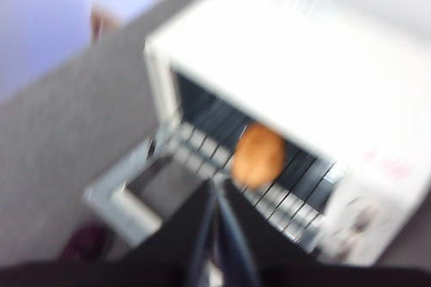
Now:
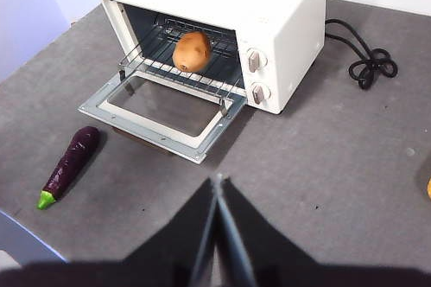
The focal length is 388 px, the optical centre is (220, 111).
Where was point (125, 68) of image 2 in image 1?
[157, 138]
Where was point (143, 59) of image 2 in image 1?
[181, 125]
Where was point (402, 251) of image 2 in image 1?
out of view
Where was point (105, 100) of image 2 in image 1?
[123, 185]
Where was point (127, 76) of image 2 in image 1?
[157, 149]
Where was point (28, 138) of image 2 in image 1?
[9, 213]
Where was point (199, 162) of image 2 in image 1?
out of view
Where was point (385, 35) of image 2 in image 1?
out of view
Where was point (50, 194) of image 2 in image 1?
out of view
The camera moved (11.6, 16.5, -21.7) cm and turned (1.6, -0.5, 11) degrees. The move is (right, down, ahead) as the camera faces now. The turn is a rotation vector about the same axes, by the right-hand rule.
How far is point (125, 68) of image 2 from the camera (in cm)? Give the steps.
In image 1: (157, 138)
Lens distortion: small
With the camera's turn undone = (157, 138) rotated by (-1.6, 0.5, -11) degrees = (168, 160)
Disparity in y = 160 - 68 = 92 px
Pixels from centre = 160 - 111 = 49 px
Depth = (focal length * move down - pixels from centre * move ahead) / disparity = (388 * 16.5 - 49 * (-21.7)) / 92 = (6402 - (-1063.3)) / 92 = 7465.3 / 92 = 81.1 cm
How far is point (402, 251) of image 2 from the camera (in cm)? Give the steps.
In image 1: out of view, so can't triangulate
Depth ~ 53.6 cm
